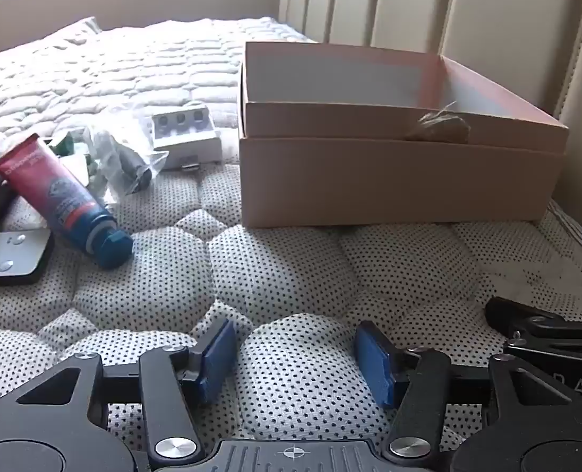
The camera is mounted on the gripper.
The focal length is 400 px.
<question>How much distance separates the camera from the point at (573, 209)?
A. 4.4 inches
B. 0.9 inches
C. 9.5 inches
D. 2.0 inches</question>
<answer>C. 9.5 inches</answer>
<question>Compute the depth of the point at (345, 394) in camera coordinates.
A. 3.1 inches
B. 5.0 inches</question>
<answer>B. 5.0 inches</answer>
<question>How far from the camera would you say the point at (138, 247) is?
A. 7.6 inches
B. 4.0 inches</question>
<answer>A. 7.6 inches</answer>
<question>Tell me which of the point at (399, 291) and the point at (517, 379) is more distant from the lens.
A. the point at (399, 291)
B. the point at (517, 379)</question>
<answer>A. the point at (399, 291)</answer>
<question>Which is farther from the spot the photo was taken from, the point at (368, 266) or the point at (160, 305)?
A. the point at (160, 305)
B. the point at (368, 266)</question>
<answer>B. the point at (368, 266)</answer>
